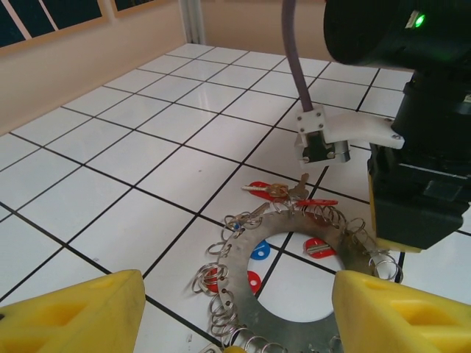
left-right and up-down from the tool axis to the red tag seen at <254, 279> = Right by 0.02 metres, down by 0.12 metres.
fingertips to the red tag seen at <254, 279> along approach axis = 0.12 metres.
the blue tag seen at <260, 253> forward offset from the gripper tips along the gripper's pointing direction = 0.15 metres.
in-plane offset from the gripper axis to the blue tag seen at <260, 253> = Right by 0.02 metres, down by 0.11 metres.
